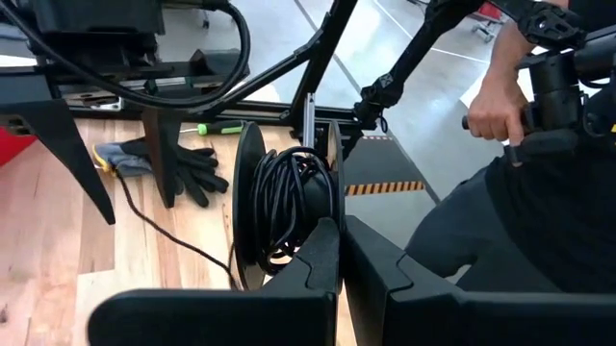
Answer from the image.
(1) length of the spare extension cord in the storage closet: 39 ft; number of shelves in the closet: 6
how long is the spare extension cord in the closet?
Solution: The spare extension cord is 39 ft long.
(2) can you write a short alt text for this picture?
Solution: A reel of black cable sits on a workbench in front of a robot gripper, with a person seated nearby.
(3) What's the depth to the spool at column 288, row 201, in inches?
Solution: roughly 4.4 inches
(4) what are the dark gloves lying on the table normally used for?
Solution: protecting hands during work
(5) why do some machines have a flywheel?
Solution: A flywheel stores rotational energy and helps keep the machine's speed steady.
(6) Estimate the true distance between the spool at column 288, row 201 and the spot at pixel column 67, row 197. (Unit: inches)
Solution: roughly 21.1 inches
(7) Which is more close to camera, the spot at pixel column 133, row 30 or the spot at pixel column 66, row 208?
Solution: the spot at pixel column 133, row 30
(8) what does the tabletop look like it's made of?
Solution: light-colored wood
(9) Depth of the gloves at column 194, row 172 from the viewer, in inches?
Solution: roughly 22.5 inches
